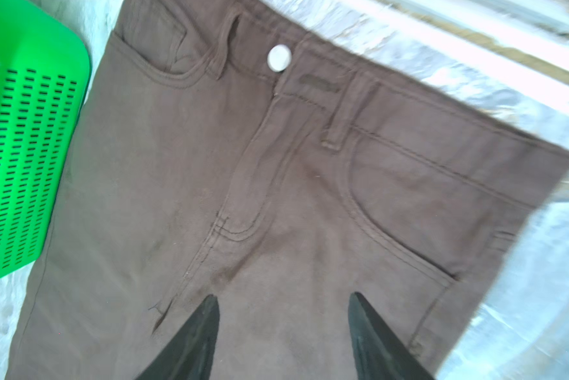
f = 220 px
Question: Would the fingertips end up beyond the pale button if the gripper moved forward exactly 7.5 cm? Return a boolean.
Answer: False

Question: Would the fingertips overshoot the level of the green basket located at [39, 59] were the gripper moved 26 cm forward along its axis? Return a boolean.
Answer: True

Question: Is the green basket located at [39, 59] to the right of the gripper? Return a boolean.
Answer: False

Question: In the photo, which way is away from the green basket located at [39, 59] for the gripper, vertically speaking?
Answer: Down.

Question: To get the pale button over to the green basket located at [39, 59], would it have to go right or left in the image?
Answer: Left.

